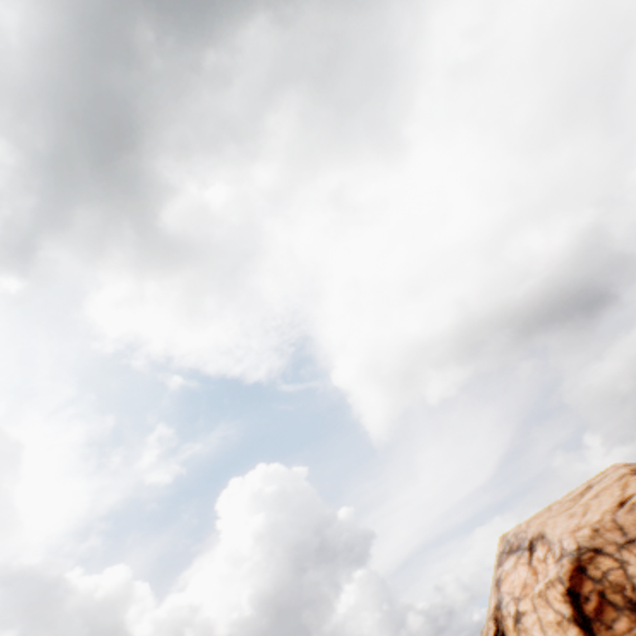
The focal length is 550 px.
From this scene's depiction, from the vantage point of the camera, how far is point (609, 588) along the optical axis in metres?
11.8

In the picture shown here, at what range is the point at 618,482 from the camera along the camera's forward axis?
1441 cm

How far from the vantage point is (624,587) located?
11643mm

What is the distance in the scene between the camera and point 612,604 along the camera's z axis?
11.7m

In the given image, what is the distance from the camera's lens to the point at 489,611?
16.0 metres

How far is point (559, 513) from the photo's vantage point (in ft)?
48.9

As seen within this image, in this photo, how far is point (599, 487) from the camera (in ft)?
49.0

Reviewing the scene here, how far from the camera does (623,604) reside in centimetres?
1151

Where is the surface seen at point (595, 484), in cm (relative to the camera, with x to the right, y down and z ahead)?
(785, 484, 1530)

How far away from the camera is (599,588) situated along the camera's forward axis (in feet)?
39.3
